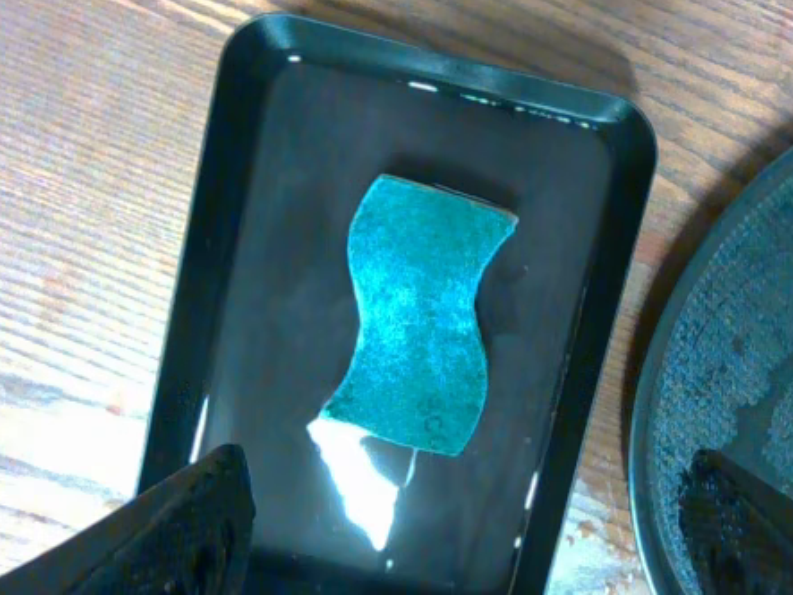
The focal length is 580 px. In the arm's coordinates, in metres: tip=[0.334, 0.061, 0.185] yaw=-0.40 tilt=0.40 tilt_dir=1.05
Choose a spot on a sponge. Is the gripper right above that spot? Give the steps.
Sponge: at (419, 316)
Going straight down, the gripper lands at: (447, 328)
Offset right in the image ≈ -0.012 m
Offset up in the image ≈ 0.005 m
Image right, in the arm's axes = (cos(yaw), sin(yaw)) = (cos(-0.40), sin(-0.40)) = (0.921, -0.389)
Image up, in the arm's axes = (-sin(yaw), cos(yaw)) = (0.389, 0.921)
Move = offset right × image right + offset up × image up = -0.012 × (0.921, -0.389) + 0.005 × (0.389, 0.921) = (-0.009, 0.009) m
New position = tip + move = (0.334, 0.061) + (-0.009, 0.009) = (0.325, 0.070) m
Length of the move = √((-0.009)² + 0.009²) = 0.013 m
Lined up (within 0.02 m)? 0.013 < 0.02, so yes
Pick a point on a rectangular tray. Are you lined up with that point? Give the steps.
Rectangular tray: at (249, 219)
Going straight down, the gripper lands at: (447, 328)
Offset right in the image ≈ -0.095 m
Offset up in the image ≈ 0.049 m
Image right, in the arm's axes = (cos(yaw), sin(yaw)) = (cos(-0.40), sin(-0.40)) = (0.921, -0.389)
Image up, in the arm's axes = (-sin(yaw), cos(yaw)) = (0.389, 0.921)
Move = offset right × image right + offset up × image up = -0.095 × (0.921, -0.389) + 0.049 × (0.389, 0.921) = (-0.068, 0.082) m
New position = tip + move = (0.334, 0.061) + (-0.068, 0.082) = (0.266, 0.143) m
Length of the move = √((-0.068)² + 0.082²) = 0.107 m
Lined up (within 0.02 m)? 0.107 ≥ 0.02, so no
